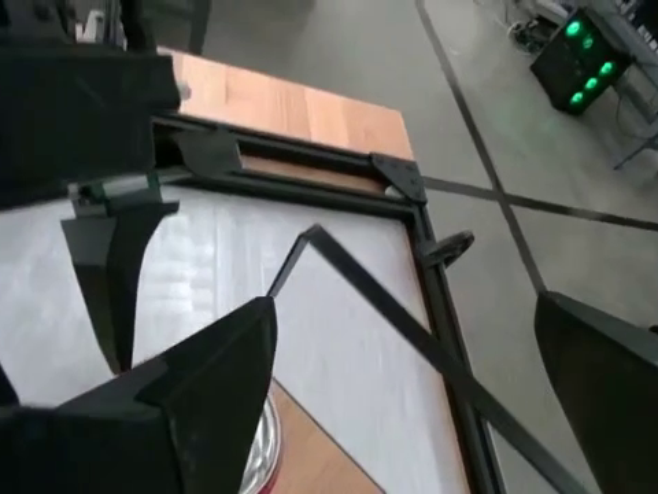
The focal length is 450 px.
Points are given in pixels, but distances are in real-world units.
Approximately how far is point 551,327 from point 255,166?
37.3cm

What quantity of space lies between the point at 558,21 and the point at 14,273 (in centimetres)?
433.0

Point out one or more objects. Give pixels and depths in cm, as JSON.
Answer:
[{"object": "white tabletop", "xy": [335, 330], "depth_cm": 37.2}]

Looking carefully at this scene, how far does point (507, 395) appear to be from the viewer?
4.684 ft

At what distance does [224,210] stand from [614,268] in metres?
2.274

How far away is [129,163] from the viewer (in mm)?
131

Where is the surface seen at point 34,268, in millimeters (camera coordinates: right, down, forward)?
(-200, 15, 318)

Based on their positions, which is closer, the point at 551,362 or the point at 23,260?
the point at 551,362

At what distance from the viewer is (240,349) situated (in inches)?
3.13

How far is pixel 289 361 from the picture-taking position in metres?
0.343

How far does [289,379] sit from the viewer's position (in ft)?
1.098

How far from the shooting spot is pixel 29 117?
0.115 m

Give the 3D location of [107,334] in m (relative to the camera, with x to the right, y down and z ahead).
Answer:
(-0.096, 0.038, 0.200)

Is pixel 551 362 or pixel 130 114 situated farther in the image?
pixel 130 114

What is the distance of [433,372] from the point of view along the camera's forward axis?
1.254ft

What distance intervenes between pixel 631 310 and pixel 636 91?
1.874 meters

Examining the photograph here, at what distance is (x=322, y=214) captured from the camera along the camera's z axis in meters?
0.440

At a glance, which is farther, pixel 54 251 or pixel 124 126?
pixel 54 251
